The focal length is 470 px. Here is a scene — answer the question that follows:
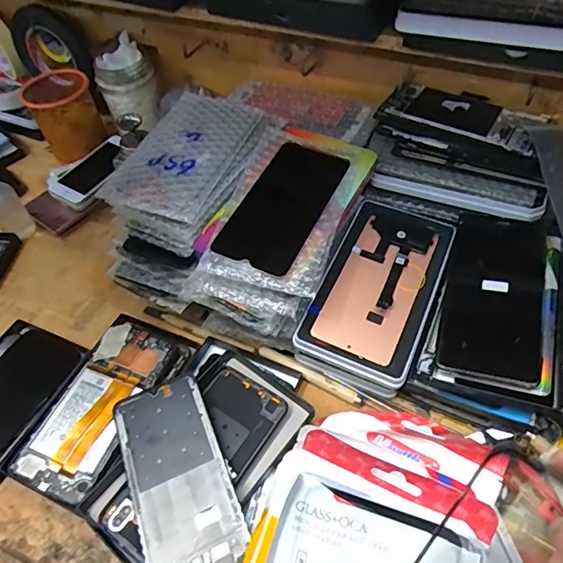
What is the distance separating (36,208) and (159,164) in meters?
0.26

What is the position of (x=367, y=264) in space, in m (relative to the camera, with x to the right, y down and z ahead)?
(0.082, -0.017, 0.452)

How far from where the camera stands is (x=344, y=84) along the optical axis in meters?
0.52

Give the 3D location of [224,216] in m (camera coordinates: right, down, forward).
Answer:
(-0.050, -0.057, 0.413)

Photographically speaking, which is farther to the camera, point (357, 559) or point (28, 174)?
point (28, 174)

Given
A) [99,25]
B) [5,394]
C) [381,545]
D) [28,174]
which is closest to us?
[381,545]

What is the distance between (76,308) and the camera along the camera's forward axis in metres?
0.51

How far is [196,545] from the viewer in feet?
1.09

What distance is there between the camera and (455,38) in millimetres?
382

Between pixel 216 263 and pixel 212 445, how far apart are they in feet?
0.47

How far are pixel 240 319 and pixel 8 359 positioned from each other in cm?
23.2

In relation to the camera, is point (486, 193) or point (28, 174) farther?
point (28, 174)

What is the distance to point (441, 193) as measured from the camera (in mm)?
472

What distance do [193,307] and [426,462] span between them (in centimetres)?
29.4

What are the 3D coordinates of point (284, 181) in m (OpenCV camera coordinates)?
(0.002, -0.091, 0.434)

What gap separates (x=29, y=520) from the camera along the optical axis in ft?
1.26

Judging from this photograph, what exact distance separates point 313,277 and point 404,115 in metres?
0.20

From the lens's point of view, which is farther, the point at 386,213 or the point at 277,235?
the point at 386,213

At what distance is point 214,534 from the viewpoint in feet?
1.10

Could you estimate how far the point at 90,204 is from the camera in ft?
1.90

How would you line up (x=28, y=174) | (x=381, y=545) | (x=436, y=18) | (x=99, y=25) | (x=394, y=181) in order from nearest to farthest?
(x=381, y=545) → (x=436, y=18) → (x=394, y=181) → (x=99, y=25) → (x=28, y=174)

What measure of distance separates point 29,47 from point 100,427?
20.54 inches

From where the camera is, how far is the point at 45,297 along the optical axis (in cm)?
52.2
